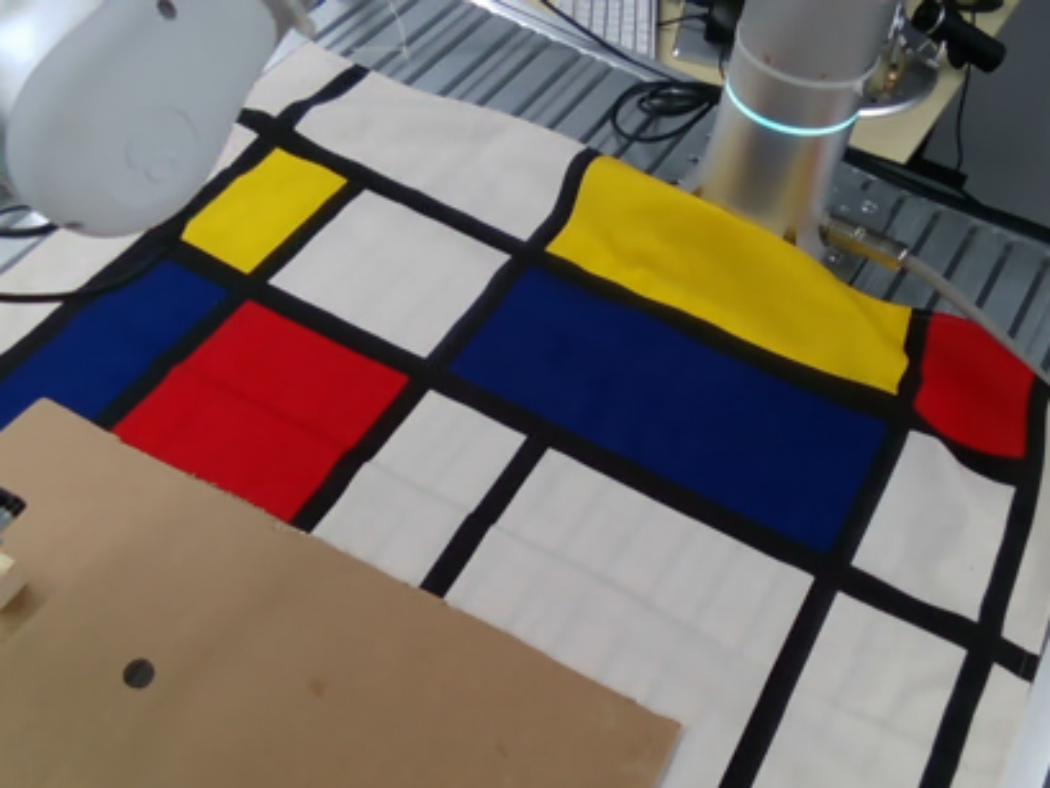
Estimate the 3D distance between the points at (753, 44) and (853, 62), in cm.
8.5
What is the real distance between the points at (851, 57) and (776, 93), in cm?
6.8
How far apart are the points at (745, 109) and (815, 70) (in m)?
0.078
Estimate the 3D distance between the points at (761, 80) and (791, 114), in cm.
3.9
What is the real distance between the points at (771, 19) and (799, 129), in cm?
10.0
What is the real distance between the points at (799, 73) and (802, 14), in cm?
5.1
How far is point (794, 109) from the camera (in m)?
0.998
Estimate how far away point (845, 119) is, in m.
1.020
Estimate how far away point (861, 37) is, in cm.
94.6
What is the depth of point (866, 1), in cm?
91.7
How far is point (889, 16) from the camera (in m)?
0.952
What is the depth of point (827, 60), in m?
0.958
